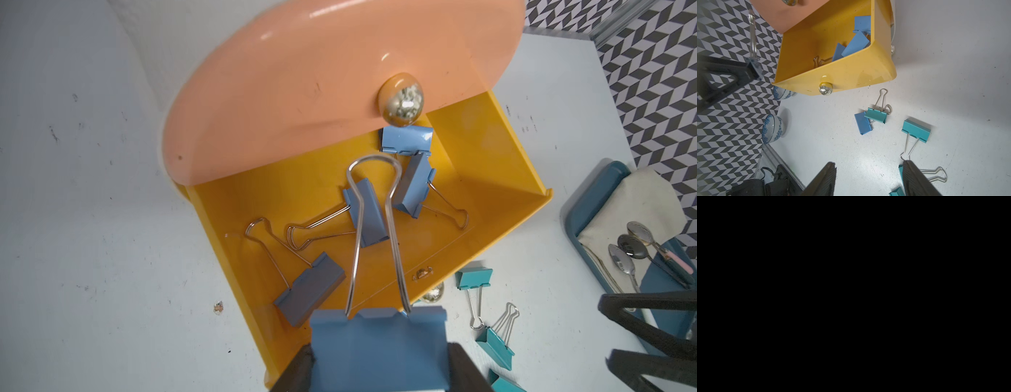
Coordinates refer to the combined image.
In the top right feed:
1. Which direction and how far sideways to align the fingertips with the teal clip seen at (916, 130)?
Something like 10.6 cm right.
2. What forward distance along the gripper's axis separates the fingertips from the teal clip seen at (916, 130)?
10.6 cm more.
